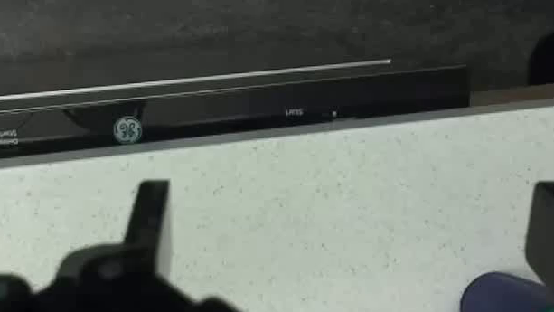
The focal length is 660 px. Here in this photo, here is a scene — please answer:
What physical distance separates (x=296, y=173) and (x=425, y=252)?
0.377 ft

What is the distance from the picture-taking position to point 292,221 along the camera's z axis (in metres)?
0.460

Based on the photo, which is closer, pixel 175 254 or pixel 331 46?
pixel 175 254

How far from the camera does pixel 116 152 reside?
16.66 inches

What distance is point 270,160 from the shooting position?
0.446 m

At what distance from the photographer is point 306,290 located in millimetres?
475

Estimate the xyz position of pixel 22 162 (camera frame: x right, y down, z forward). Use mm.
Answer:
(-164, 4, 414)

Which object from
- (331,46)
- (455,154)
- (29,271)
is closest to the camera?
(29,271)

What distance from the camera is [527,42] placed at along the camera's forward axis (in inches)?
55.49

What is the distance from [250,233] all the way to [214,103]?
9.3cm

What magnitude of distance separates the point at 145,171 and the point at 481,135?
23.5 centimetres

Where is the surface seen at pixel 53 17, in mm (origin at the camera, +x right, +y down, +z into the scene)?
(-412, -255, 1182)

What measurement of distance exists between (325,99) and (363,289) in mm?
139

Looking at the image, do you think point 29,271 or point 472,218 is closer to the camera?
point 29,271

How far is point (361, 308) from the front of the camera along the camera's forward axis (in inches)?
19.25

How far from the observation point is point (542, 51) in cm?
137.9

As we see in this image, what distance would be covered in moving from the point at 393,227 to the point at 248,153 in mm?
120

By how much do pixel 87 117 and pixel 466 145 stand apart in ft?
0.869

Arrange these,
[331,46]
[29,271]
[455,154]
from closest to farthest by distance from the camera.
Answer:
[29,271] → [455,154] → [331,46]

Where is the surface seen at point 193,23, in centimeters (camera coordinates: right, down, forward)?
(-15.9, -25.1, 124.1)

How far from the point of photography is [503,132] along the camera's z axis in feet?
1.586

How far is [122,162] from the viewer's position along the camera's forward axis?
422 mm

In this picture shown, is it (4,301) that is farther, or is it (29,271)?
(29,271)
